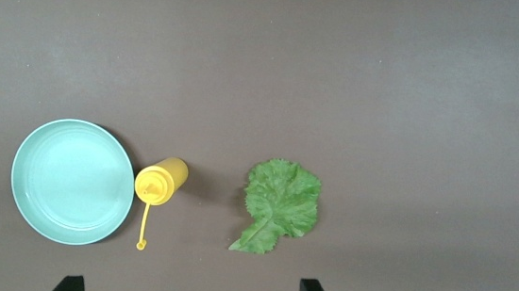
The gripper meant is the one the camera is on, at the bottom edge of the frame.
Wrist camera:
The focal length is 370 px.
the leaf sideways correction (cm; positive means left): -11
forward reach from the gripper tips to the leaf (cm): 39
